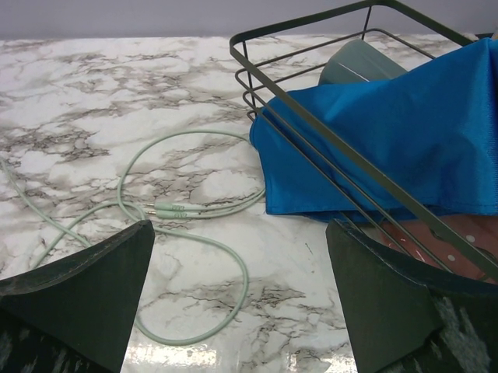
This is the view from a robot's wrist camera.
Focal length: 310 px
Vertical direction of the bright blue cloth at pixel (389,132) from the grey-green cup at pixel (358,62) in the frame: down
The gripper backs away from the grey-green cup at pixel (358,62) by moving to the left.
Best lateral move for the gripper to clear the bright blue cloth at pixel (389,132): left.
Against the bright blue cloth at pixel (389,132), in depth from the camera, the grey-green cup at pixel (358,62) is farther.
